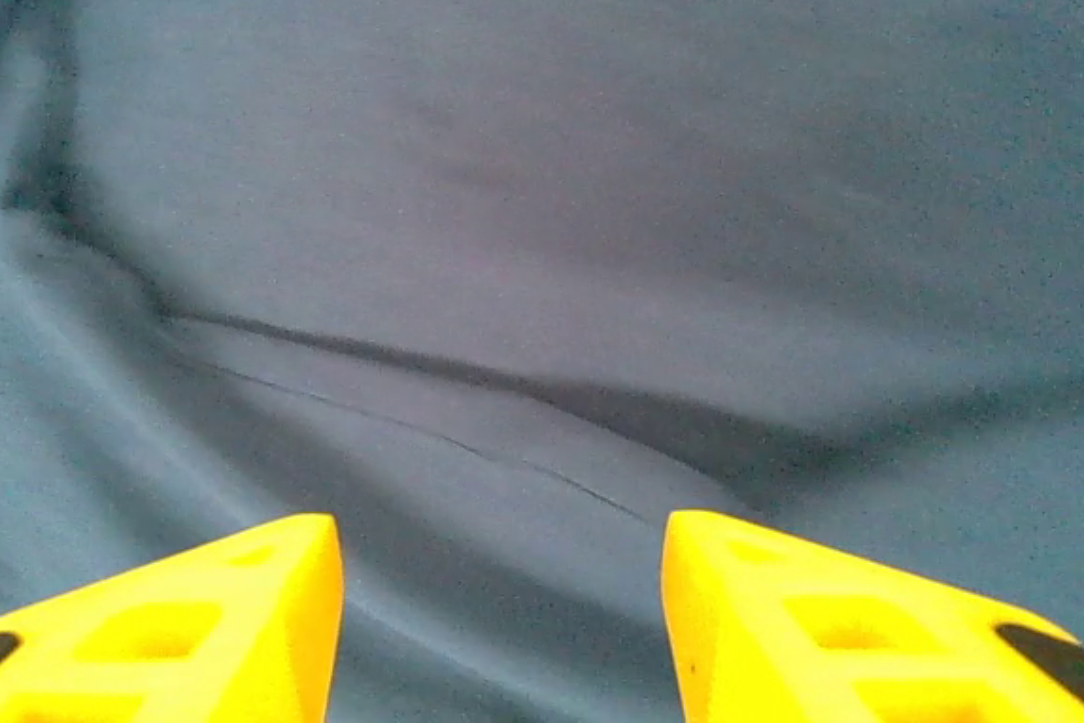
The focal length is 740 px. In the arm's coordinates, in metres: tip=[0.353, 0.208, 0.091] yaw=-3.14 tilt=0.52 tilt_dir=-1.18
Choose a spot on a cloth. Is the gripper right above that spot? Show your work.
Cloth: at (493, 193)
Spot straight below the gripper: (570, 432)
Error right in the image: about -0.017 m
Error up in the image: about 0.055 m
Image right, in the arm's axes = (cos(yaw), sin(yaw)) = (cos(-3.14), sin(-3.14)) = (-1.000, -0.002)
Image up, in the arm's axes = (-sin(yaw), cos(yaw)) = (0.002, -1.000)
Move = error right * image right + error up * image up = -0.017 * (-1.000, -0.002) + 0.055 * (0.002, -1.000) = (0.017, -0.055) m
Target = tip + move = (0.353, 0.208) + (0.017, -0.055) = (0.370, 0.153) m
Length of the move = sqrt(0.017^2 + (-0.055)^2) = 0.058 m
Lined up (within 0.02 m)? 0.058 >= 0.02, so no
